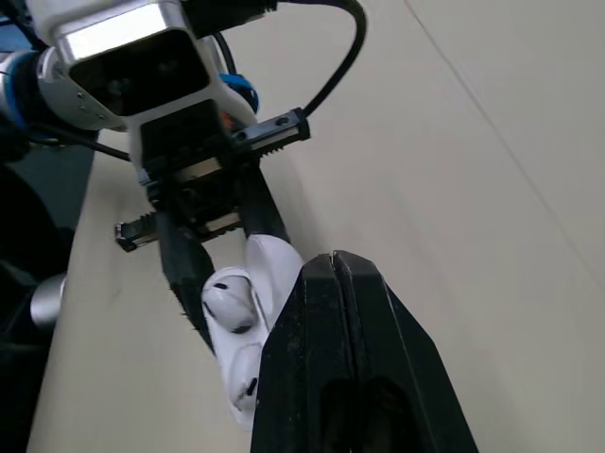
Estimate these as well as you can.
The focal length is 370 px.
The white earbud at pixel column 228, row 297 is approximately 1.3 cm in width.
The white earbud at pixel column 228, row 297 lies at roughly 10.8 cm from the camera.
